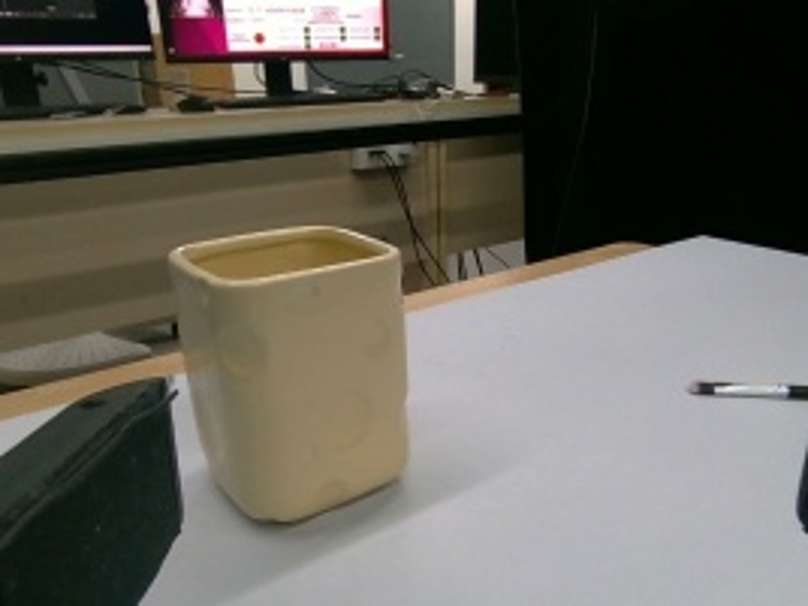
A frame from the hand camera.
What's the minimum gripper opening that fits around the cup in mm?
93 millimeters
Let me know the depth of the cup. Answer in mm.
240 millimeters
